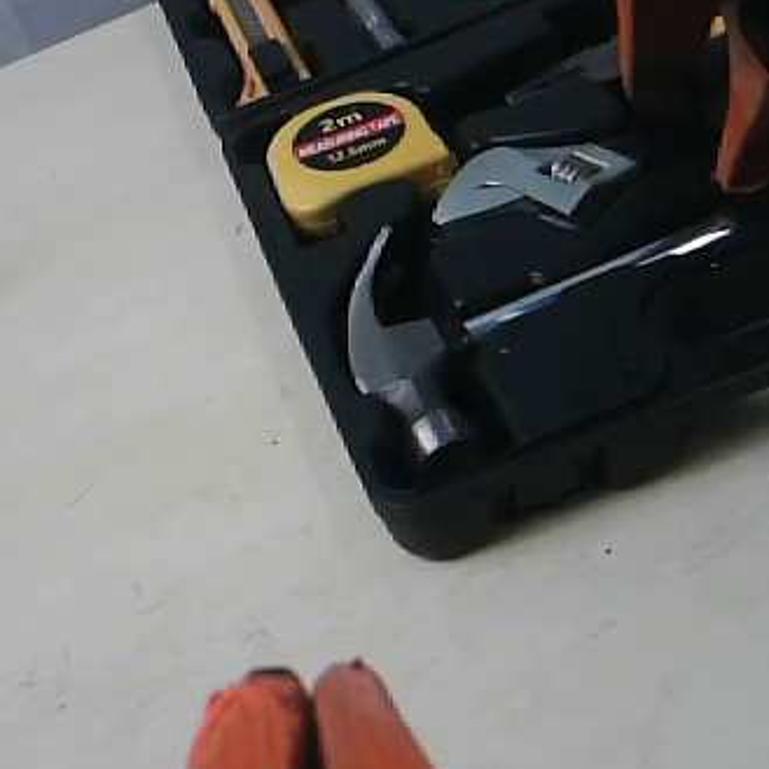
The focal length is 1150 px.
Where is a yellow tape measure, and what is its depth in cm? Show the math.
Position in the image: (354, 141)
Edges: (277, 186), (431, 131)
Size in the image = sqrt((431 - 277)^2 + (186 - 131)^2) = 164 px
Physical size: about 5.6 cm
Depth = focal length * physical size / size in the image = 1150 * 5.6 / 164 = 39.3 cm
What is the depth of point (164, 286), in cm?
43.6
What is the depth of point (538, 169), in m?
0.362
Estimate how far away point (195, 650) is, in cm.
31.3
